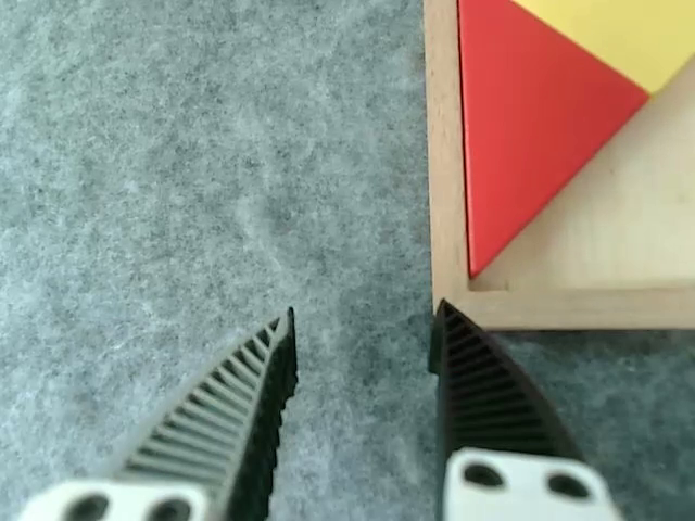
what is distance between the surface at column 162, row 113 and the red triangle at column 521, row 119
1: 1.208 m
2: 0.120 m
3: 0.259 m
4: 0.560 m
2
Distance of the surface at column 162, row 113 from the lens?
1: 0.174 m
2: 0.280 m
1
I need the actual distance from the tray at column 443, row 163 to the surface at column 219, row 240, not the on-screen one.
1: 0.034 m
2: 0.076 m
2
checking depth order, the surface at column 118, row 234 or the tray at column 443, row 163 nearer the camera?
1: the tray at column 443, row 163
2: the surface at column 118, row 234
1
Has the red triangle at column 521, row 119 got more than 0.07 m of space between it and the camera?
1: No
2: Yes
2
Please tell me the depth of the surface at column 219, row 240 as seen from the camera.
1: 0.111 m
2: 0.161 m
2
the surface at column 514, row 28 vs the surface at column 192, row 59, which is further away
1: the surface at column 514, row 28
2: the surface at column 192, row 59
2
please estimate depth for the surface at column 295, row 24
1: 0.169 m
2: 0.737 m
3: 0.081 m
4: 0.353 m
1
